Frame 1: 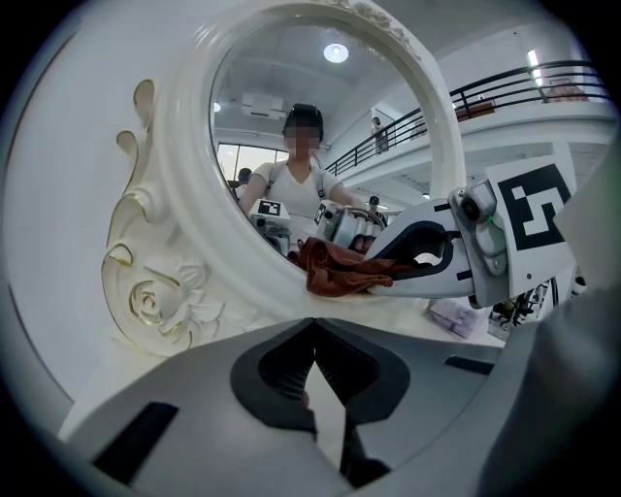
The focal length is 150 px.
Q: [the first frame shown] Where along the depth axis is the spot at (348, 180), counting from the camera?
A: 4323 mm.
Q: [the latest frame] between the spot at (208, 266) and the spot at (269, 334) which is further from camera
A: That's the spot at (208, 266).
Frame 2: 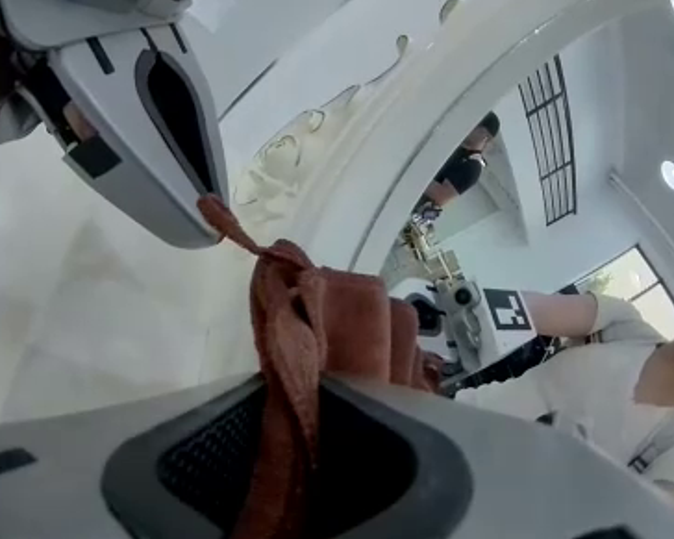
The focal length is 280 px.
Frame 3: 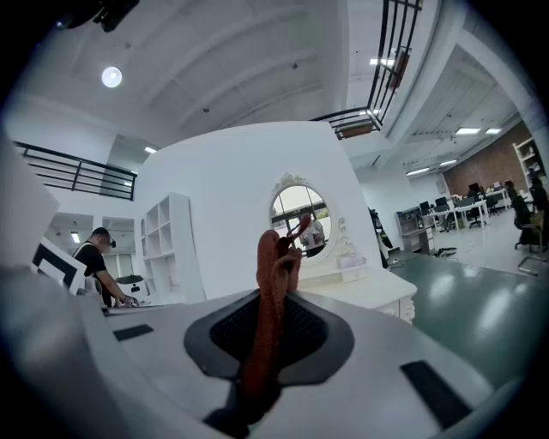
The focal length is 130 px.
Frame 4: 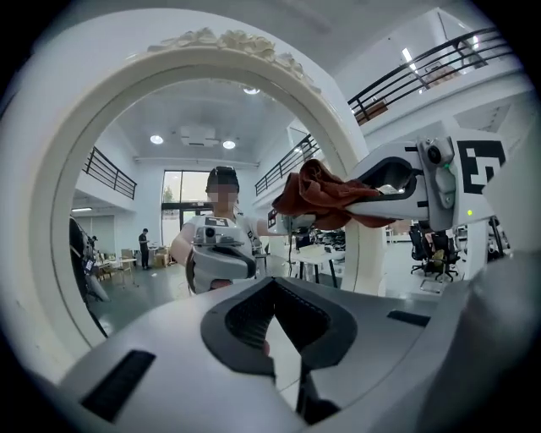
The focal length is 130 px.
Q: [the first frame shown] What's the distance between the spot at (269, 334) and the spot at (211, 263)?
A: It comes to 82 mm.
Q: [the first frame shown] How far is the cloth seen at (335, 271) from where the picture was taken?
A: It's 131 mm away.
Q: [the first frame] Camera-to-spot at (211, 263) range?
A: I'd say 113 mm.
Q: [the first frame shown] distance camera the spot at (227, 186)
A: Roughly 128 mm from the viewpoint.
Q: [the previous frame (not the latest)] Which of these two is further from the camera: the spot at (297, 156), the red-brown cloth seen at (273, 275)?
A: The spot at (297, 156) is further away.
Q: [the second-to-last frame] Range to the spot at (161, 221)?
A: Roughly 1199 mm from the viewpoint.
